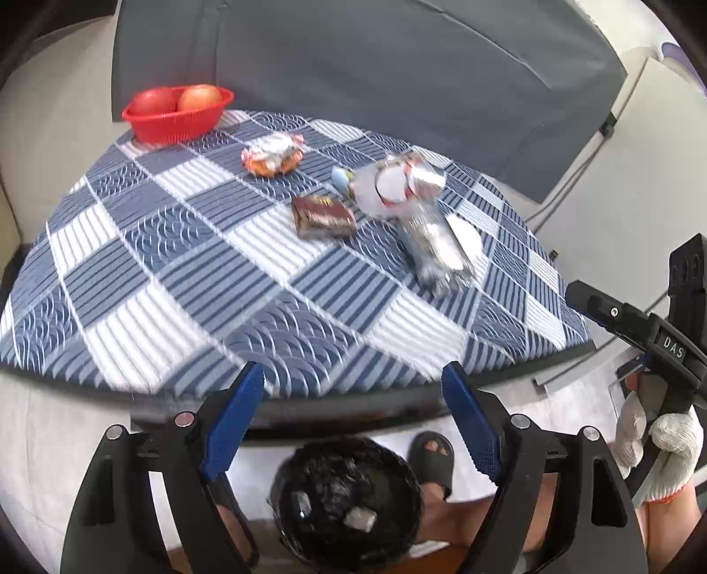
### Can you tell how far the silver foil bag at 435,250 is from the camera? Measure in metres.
The depth is 0.230 metres.

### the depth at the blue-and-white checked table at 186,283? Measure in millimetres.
Looks like 178 millimetres.

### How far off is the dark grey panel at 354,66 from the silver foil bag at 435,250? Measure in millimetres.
Around 393 millimetres.

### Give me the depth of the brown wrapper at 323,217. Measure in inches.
The camera is 9.0 inches from the brown wrapper at 323,217.

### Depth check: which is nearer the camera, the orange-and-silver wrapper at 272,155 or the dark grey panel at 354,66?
Should be the orange-and-silver wrapper.

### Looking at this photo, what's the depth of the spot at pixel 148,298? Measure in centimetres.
Maybe 15.9 centimetres.

